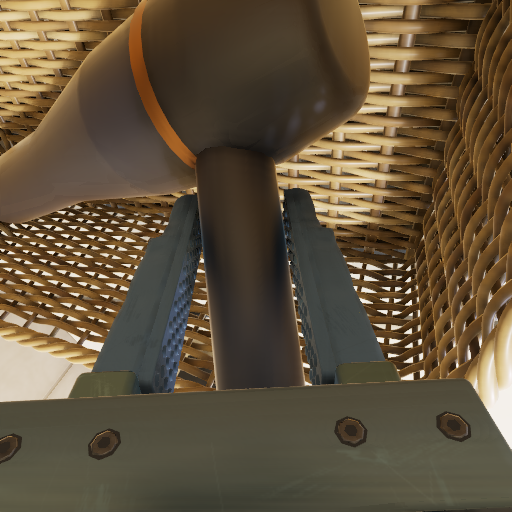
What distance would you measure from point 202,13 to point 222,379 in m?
0.119

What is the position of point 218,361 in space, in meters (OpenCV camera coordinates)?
(-0.013, 0.037, 0.131)

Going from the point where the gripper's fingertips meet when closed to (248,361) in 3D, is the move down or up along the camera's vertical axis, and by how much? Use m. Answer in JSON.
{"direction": "down", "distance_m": 0.056}

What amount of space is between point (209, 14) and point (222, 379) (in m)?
0.118

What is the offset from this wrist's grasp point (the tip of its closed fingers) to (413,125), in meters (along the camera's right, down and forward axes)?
(0.083, -0.043, 0.018)

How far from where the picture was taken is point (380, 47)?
16.7 cm

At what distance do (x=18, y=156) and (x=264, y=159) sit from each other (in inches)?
6.66

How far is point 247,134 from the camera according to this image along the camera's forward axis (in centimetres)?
13.2

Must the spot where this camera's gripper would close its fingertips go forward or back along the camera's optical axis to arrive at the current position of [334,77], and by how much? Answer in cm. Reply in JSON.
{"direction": "back", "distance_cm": 4.9}

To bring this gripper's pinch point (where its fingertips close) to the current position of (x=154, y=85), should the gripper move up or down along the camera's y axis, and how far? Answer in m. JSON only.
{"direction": "up", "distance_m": 0.039}

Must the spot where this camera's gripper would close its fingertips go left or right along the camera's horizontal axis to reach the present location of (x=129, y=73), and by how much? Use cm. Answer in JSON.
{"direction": "left", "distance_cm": 4.1}

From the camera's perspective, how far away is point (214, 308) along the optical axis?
0.134 m

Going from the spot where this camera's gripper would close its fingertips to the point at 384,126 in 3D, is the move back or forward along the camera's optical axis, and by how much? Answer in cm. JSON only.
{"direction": "forward", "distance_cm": 2.5}

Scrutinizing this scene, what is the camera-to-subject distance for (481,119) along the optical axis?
0.137 metres

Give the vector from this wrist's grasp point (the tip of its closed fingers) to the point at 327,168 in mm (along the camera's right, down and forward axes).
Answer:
(48, -30, 53)

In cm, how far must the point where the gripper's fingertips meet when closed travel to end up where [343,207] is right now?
8.8

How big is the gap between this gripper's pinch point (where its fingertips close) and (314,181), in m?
0.077

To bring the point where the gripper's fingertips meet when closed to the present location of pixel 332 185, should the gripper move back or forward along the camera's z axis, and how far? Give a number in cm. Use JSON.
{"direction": "forward", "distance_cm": 5.8}

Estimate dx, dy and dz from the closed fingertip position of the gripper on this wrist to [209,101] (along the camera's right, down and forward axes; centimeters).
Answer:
(-1.0, -3.0, -4.3)

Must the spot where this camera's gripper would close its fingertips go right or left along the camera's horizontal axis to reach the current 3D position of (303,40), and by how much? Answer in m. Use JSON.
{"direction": "right", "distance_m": 0.019}
